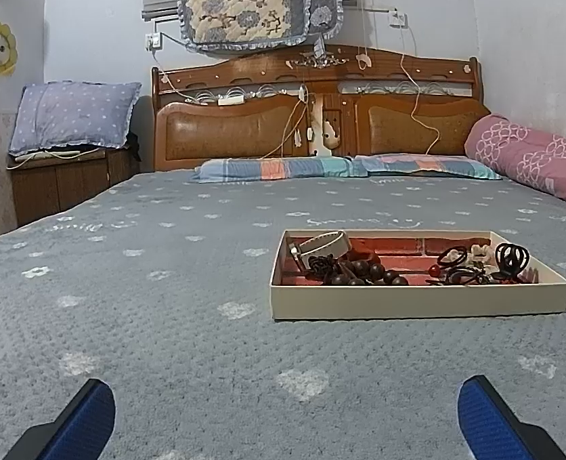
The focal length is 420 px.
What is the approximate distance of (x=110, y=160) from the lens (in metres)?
1.84

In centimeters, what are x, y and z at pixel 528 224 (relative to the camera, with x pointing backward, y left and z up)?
(-78.2, -52.0, 2.1)

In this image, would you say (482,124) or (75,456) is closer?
(75,456)

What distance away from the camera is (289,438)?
0.770ft

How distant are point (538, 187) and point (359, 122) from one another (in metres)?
0.97

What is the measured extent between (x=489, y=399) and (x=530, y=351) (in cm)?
29.7

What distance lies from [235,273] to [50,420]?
13.28 inches

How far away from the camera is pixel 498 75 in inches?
75.23

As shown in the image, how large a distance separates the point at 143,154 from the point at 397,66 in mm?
1427

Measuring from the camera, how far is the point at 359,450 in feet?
0.72

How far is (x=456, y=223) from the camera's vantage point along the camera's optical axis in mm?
828

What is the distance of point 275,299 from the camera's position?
40.1cm

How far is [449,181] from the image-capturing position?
5.104 feet

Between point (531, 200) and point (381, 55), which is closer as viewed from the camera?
point (531, 200)

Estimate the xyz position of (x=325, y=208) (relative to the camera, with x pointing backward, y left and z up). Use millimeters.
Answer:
(-1023, -103, 54)

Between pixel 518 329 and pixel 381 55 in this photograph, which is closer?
pixel 518 329

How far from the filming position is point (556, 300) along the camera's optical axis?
0.38 meters

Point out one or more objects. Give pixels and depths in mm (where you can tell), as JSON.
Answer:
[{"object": "shallow beige tray", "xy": [420, 303], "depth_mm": 391}, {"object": "white band", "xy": [318, 245]}, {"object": "wooden nightstand", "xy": [68, 179], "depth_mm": 1826}, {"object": "wooden headboard", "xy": [318, 118], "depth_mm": 2043}]
